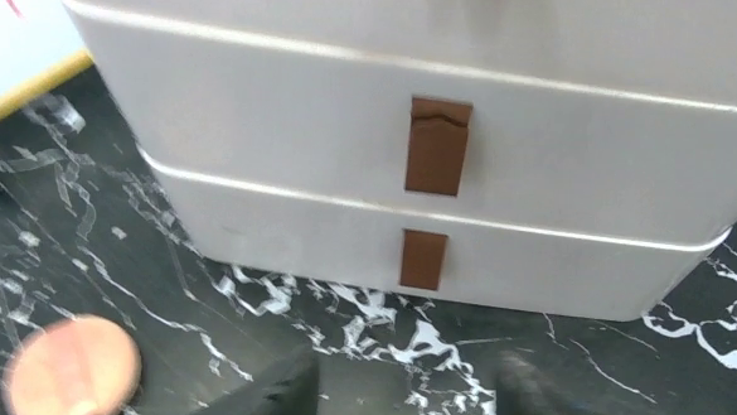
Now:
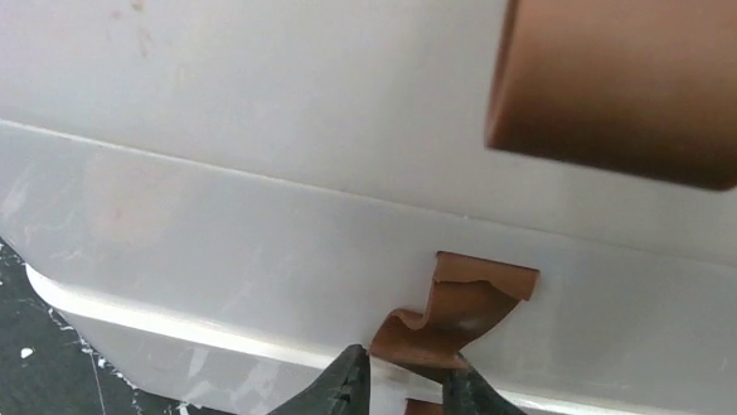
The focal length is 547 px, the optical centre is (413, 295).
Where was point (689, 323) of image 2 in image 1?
[554, 130]
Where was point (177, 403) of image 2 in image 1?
[231, 264]
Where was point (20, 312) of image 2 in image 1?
[113, 207]
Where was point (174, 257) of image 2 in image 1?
[242, 111]
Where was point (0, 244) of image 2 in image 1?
[93, 161]
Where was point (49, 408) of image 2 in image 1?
[142, 270]
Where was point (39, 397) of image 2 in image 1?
[134, 264]
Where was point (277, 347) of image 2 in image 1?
[306, 186]
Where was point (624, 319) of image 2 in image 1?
[515, 131]
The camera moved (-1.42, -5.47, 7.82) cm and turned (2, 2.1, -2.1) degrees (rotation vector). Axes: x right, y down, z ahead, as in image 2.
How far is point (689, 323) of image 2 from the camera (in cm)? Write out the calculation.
In image 1: (554, 130)
Lens distortion: small
With the camera's turn undone = (554, 130) rotated by (-2, -2.1, 2.1) degrees = (537, 157)
Shift in y = 157 − 323 = -166 px
Pixels from centre = 157 − 295 = -138 px
Depth = (focal length × move down − pixels from centre × move ahead) ÷ shift = (547 × (-5.47) − (-138) × 7.82) ÷ (-166) = (-2992.09 − (-1079.16)) ÷ (-166) = -1912.93 ÷ (-166) = 11.5 cm
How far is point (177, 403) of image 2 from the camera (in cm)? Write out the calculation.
In image 1: (231, 264)
Lens distortion: small
With the camera's turn undone = (231, 264) rotated by (-2, -2.1, 2.1) degrees = (210, 276)
Shift in y = 276 − 403 = -127 px
Pixels from centre = 276 − 295 = -19 px
Depth = (focal length × move down − pixels from centre × move ahead) ÷ shift = (547 × (-5.47) − (-19) × 7.82) ÷ (-127) = (-2992.09 − (-148.58)) ÷ (-127) = -2843.51 ÷ (-127) = 22.4 cm
